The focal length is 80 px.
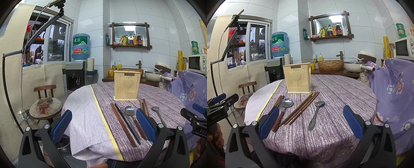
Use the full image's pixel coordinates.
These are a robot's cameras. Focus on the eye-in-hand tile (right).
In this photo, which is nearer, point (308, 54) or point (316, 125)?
point (316, 125)

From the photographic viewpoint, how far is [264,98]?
373 mm

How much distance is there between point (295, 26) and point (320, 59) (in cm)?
70.5

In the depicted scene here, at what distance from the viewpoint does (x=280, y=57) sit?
1.055m

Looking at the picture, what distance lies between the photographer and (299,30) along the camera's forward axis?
1.005 metres

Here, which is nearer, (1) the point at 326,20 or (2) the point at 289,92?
(2) the point at 289,92

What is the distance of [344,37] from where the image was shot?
1.090 m

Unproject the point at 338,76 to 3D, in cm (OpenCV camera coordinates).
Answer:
(26.8, -7.1, 73.3)

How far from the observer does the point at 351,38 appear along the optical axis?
1.036 m

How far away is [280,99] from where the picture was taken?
1.157ft

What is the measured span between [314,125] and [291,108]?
123mm

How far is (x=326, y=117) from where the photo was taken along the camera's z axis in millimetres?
228

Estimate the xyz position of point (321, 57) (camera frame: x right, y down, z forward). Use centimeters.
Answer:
(19.6, -46.3, 133.3)

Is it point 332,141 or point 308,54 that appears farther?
point 308,54

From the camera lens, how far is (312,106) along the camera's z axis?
0.961 feet

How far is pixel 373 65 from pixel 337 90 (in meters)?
0.656

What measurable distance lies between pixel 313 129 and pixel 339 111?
0.112 m
